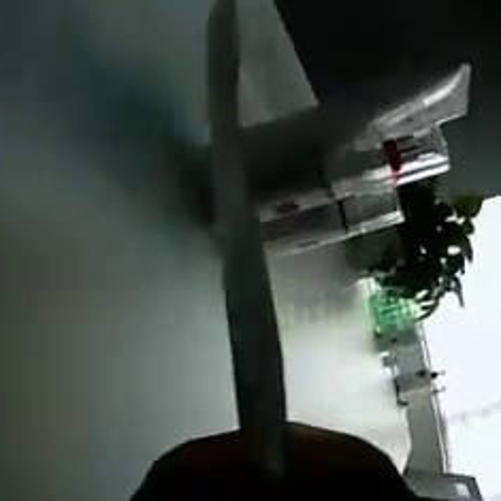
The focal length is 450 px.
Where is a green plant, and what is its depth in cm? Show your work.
Pixel: (423, 269)
Opposite edges: (413, 300), (446, 198)
Apparent size = √((446 - 413)² + (300 - 198)²) = 107 px
True size ≈ 26.9 cm
Depth = focal length × true size / apparent size = 450 × 26.9 / 107 = 113.1 cm
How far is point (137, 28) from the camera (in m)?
0.26
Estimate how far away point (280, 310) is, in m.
0.39
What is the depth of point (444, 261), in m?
1.08
